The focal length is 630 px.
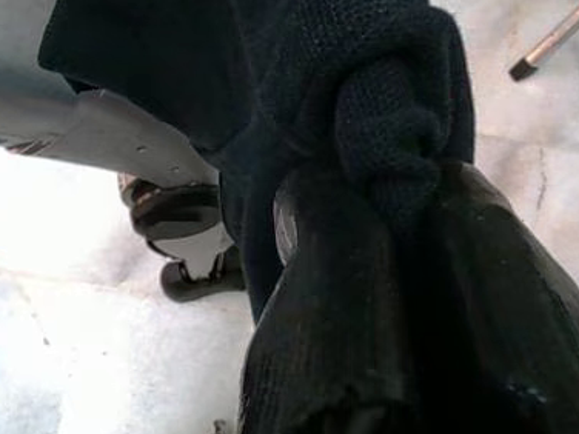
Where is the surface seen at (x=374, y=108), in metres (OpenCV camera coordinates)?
(0.010, -0.013, 0.074)

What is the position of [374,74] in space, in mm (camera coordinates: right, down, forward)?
(11, -18, 76)

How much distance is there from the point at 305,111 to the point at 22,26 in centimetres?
22.3

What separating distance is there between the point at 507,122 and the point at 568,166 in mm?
108

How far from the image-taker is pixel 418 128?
75mm

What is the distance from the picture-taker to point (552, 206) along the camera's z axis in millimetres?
846

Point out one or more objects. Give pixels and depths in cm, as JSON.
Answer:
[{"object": "garment", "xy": [356, 59], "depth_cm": 7.5}]

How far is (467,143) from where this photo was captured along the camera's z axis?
0.10 metres

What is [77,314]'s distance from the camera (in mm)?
869

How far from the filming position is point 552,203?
84.7 centimetres

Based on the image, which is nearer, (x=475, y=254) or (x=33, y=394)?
(x=475, y=254)

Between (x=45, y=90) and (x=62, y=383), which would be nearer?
(x=45, y=90)

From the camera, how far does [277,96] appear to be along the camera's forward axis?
84mm

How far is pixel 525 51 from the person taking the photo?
0.93 meters

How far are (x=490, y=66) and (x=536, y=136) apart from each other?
13.1cm

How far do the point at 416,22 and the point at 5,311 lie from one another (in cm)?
92.6

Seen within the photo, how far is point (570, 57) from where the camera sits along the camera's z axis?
913 millimetres

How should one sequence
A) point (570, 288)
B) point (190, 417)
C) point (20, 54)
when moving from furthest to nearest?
point (190, 417)
point (20, 54)
point (570, 288)
